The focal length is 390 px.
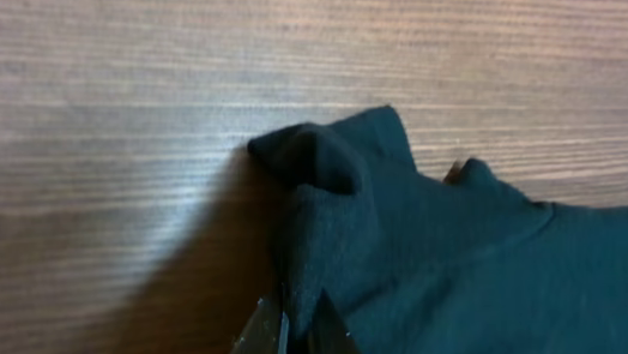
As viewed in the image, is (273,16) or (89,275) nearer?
(89,275)

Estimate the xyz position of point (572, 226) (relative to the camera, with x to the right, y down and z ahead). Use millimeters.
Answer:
(155, 29, 240)

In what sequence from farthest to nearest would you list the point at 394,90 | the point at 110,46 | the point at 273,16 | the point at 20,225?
the point at 394,90 → the point at 273,16 → the point at 110,46 → the point at 20,225

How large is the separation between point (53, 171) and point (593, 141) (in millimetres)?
313

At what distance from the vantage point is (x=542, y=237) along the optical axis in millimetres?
229

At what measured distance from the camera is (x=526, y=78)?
0.251m

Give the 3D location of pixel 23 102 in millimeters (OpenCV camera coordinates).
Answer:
(-111, -28, 142)

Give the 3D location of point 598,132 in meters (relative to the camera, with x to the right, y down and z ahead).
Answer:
(0.194, -0.030, 0.270)

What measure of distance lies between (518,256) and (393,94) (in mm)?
114

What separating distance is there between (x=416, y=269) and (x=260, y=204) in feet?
0.275

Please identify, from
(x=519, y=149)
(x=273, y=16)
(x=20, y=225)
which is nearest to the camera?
(x=20, y=225)

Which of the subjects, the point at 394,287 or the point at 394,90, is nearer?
the point at 394,287

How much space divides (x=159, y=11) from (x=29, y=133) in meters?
0.074

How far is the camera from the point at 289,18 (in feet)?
0.627

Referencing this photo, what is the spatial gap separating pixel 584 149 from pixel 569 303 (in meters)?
0.100

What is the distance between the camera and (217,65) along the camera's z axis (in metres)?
0.173

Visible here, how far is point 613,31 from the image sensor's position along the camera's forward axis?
11.68 inches

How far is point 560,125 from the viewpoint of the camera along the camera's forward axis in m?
0.256

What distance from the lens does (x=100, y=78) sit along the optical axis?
0.503ft

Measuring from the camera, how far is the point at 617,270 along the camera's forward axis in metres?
0.252

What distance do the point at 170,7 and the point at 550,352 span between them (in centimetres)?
26.5

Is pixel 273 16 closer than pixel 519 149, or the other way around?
pixel 273 16

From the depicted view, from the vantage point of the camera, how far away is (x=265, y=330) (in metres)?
0.069
